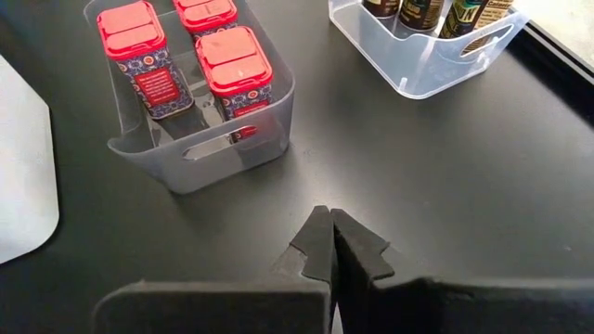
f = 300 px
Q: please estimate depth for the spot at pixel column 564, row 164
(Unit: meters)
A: 0.286 meters
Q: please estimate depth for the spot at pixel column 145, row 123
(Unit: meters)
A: 0.313 meters
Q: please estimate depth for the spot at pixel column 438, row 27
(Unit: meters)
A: 0.385 meters
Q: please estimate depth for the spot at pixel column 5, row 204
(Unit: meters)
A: 0.212 meters
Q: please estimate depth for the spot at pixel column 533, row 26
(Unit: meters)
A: 0.356 meters
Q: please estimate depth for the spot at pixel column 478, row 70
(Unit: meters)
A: 0.336 meters
